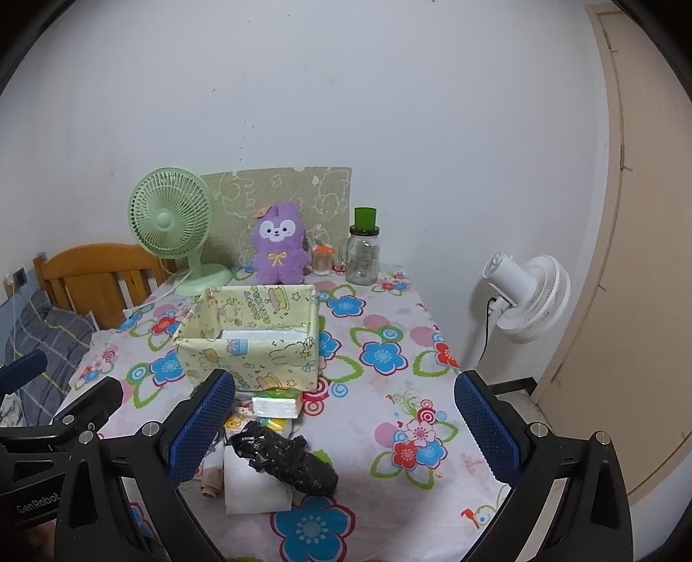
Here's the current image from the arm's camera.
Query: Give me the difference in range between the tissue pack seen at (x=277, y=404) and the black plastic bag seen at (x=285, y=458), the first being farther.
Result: 6cm
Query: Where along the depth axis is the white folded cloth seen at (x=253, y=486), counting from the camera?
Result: 21cm
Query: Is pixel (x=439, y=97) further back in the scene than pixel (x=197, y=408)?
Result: yes
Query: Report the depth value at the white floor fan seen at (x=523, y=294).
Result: 65cm
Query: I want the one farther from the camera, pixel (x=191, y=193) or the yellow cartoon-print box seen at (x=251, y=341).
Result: pixel (x=191, y=193)
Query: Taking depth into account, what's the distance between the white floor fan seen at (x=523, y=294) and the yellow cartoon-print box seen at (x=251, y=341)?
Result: 72cm
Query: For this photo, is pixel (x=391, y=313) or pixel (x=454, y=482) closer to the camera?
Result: pixel (x=454, y=482)
